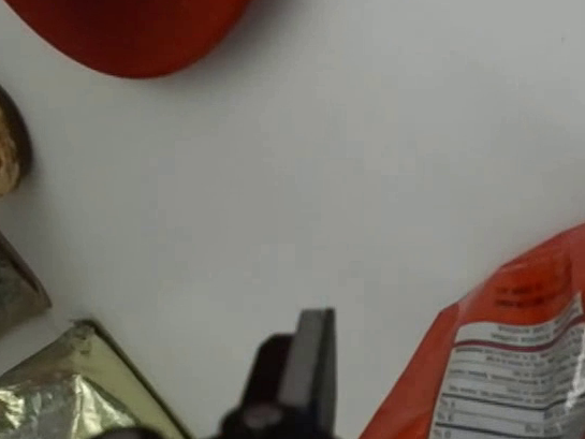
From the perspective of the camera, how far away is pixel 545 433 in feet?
0.602

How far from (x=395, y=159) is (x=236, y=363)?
7.64 inches

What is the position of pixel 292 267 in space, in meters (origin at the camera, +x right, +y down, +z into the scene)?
(0.001, 0.023, 0.374)

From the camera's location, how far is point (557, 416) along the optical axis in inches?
7.17

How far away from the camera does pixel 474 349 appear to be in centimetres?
21.7

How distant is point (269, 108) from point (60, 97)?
173 mm

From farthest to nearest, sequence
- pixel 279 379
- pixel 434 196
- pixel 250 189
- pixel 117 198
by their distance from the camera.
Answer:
pixel 117 198
pixel 250 189
pixel 434 196
pixel 279 379

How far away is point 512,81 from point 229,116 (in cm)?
15.0

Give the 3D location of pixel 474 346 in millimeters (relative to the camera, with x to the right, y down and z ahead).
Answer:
(52, 36, 218)

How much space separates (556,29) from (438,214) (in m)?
0.087

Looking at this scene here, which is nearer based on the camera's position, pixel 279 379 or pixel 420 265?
pixel 279 379

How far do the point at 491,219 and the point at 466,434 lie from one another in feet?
0.329

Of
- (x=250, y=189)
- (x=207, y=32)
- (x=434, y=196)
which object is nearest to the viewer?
(x=434, y=196)

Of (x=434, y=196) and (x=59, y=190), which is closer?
(x=434, y=196)

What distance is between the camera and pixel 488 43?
0.820ft

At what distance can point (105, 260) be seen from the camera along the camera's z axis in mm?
509

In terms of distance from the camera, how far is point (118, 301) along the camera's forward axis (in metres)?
0.519

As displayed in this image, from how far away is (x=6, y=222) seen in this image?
59.3 cm

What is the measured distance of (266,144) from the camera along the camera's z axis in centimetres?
35.1

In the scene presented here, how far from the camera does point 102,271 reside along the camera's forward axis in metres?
0.519

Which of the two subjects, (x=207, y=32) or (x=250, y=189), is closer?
(x=207, y=32)

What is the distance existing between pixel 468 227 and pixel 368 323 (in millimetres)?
84

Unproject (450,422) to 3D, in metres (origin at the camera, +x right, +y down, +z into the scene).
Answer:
(0.042, 0.054, 0.202)
